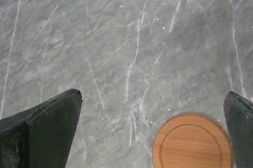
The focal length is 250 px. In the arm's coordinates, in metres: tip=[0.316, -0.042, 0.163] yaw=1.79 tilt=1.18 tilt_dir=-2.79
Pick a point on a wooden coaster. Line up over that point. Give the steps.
Wooden coaster: at (192, 156)
Spot straight below the gripper: (197, 112)
Error right in the image: about -0.006 m
Error up in the image: about -0.048 m
Image right, in the arm's axes = (cos(yaw), sin(yaw)) = (cos(1.79), sin(1.79)) = (-0.217, 0.976)
Image up, in the arm's axes = (-sin(yaw), cos(yaw)) = (-0.976, -0.217)
Move = error right * image right + error up * image up = -0.006 * (-0.217, 0.976) + (-0.048) * (-0.976, -0.217) = (0.048, 0.005) m
Target = tip + move = (0.316, -0.042) + (0.048, 0.005) = (0.364, -0.037) m
Length of the move = sqrt(0.048^2 + 0.005^2) = 0.048 m
Lined up to begin with (within 0.02 m)? 0.048 >= 0.02, so no
